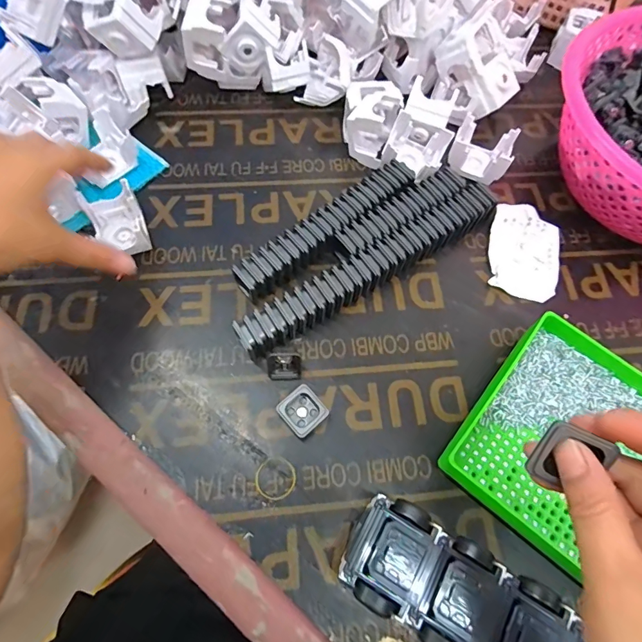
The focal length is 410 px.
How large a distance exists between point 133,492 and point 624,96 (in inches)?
21.44

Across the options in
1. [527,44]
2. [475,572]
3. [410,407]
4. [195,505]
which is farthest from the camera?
[527,44]

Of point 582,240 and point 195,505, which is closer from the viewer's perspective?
point 195,505

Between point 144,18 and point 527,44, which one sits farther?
point 527,44

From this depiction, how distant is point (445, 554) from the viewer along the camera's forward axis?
0.825 feet

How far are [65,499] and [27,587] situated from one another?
0.514 ft

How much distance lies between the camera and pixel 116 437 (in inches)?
11.89

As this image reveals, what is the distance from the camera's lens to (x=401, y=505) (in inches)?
10.40

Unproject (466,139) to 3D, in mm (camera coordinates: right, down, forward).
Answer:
(147, -183, 419)

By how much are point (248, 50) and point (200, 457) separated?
377 mm

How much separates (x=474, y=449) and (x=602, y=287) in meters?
0.204

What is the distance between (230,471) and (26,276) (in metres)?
0.246

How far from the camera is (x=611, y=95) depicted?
15.47 inches

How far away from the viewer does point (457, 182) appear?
1.260ft

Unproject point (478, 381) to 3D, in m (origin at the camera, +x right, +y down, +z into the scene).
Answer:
(0.128, 0.049, 0.337)

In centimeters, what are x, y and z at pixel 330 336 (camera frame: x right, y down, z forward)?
(0.8, 1.3, 34.8)

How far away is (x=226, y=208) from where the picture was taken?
0.394m

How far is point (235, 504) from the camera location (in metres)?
0.294

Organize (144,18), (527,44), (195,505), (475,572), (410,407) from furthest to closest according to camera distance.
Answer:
(527,44)
(144,18)
(410,407)
(195,505)
(475,572)

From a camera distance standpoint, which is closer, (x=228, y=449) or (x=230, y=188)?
(x=228, y=449)

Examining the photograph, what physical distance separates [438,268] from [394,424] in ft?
0.493

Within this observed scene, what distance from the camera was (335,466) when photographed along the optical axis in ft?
1.010

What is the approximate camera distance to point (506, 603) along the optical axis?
0.799 ft
